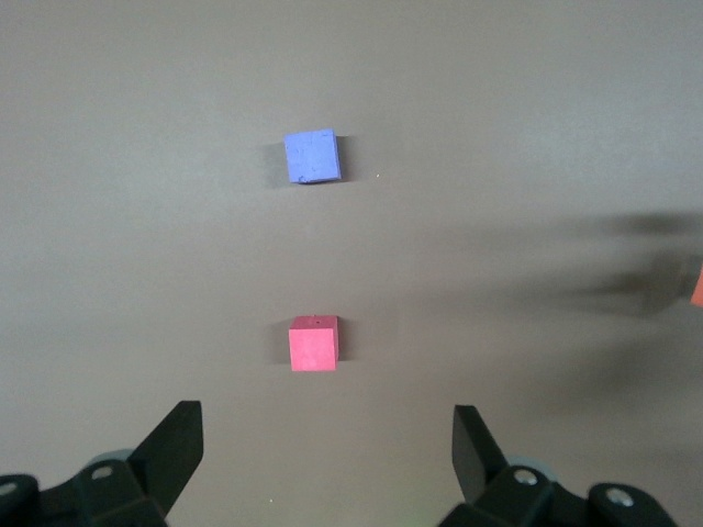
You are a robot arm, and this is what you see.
How much should the hand move in the plane normal to the approach direction to point right at the purple-blue cube located at (x=311, y=150)? left by 4.4 centimeters, up by 17.4 centimeters
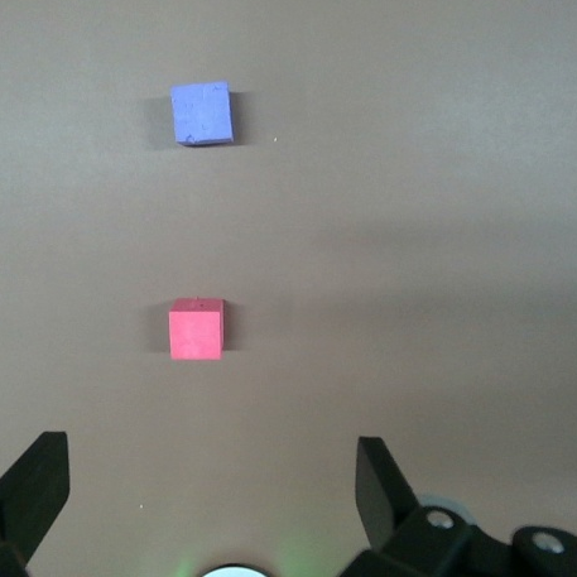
How much should the hand move in the plane normal to the approach direction to point right at the purple-blue cube located at (x=202, y=110)? left by 3.4 centimeters, up by 21.0 centimeters
